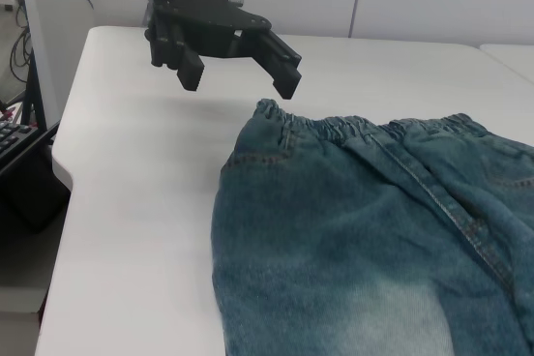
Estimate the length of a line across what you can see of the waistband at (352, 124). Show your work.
True size: about 21.2 cm
Edge pixels: (267, 118), (485, 134)
Apparent size = sqrt((485 - 267)^2 + (134 - 118)^2) = 219 px
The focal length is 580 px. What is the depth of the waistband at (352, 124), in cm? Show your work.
Depth = focal length * true size / apparent size = 580 * 21.2 / 219 = 56.1 cm
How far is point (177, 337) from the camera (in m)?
0.33
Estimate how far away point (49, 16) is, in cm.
157.1
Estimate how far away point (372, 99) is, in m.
0.68
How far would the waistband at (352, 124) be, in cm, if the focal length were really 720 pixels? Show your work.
Depth = focal length * true size / apparent size = 720 * 21.2 / 219 = 69.7 cm
